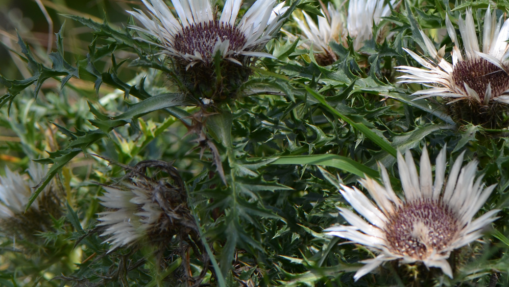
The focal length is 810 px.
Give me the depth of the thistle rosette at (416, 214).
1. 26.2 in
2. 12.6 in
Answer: 2
